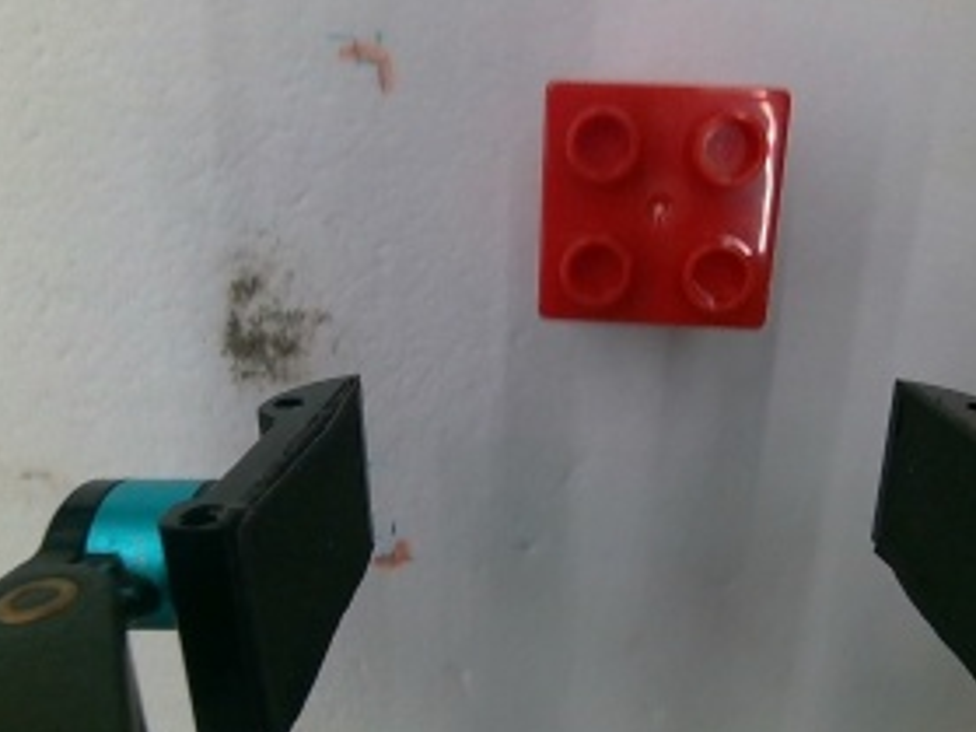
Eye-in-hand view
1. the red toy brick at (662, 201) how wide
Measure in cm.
3.1 cm
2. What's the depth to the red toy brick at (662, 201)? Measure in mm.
99 mm
